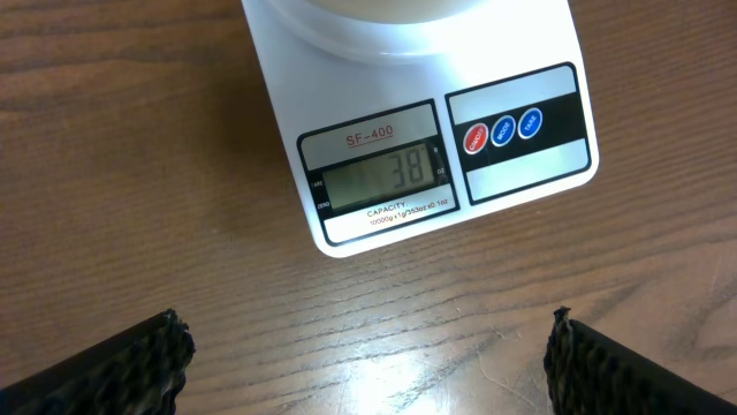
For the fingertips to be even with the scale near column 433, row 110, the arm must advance 4 in.
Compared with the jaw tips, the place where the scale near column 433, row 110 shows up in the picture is higher.
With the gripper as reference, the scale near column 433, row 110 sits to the right.
